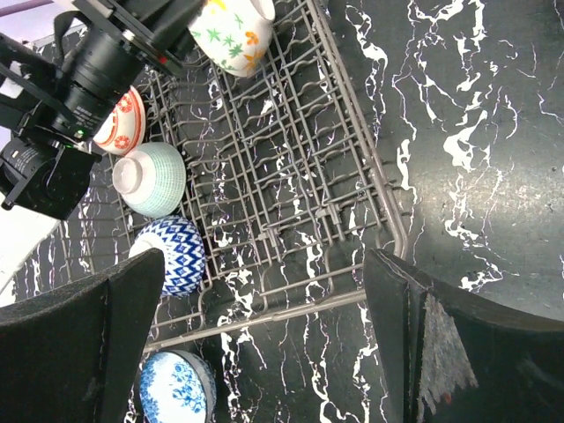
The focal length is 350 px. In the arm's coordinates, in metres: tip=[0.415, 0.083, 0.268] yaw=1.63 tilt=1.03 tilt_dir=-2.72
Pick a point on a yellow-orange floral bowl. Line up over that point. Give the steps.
Yellow-orange floral bowl: at (232, 30)
Going straight down, the gripper lands at: (389, 241)
Offset right in the picture ≈ -0.118 m
Offset up in the picture ≈ 0.202 m
Picture right, in the arm's axes = (cos(yaw), sin(yaw)) = (cos(1.63), sin(1.63)) = (-0.059, 0.998)
Picture up, in the arm's axes = (-sin(yaw), cos(yaw)) = (-0.998, -0.059)
Move = offset right × picture right + offset up × picture up = -0.118 × (-0.059, 0.998) + 0.202 × (-0.998, -0.059) = (-0.195, -0.130) m
Target = tip + move = (0.415, 0.083) + (-0.195, -0.130) = (0.220, -0.047) m
Distance to move = √((-0.195)² + (-0.130)²) = 0.234 m
Lined up before moving (within 0.02 m)? 0.234 ≥ 0.02, so no
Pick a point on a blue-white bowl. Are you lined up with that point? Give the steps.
Blue-white bowl: at (173, 233)
Going straight down, the gripper lands at: (389, 241)
Offset right in the picture ≈ -0.263 m
Offset up in the picture ≈ 0.007 m
Picture right, in the arm's axes = (cos(yaw), sin(yaw)) = (cos(1.63), sin(1.63)) = (-0.059, 0.998)
Picture up, in the arm's axes = (-sin(yaw), cos(yaw)) = (-0.998, -0.059)
Move = offset right × picture right + offset up × picture up = -0.263 × (-0.059, 0.998) + 0.007 × (-0.998, -0.059) = (0.009, -0.263) m
Target = tip + move = (0.415, 0.083) + (0.009, -0.263) = (0.424, -0.180) m
Distance to move = √(0.009² + (-0.263)²) = 0.263 m
Lined up (within 0.02 m)? 0.263 ≥ 0.02, so no
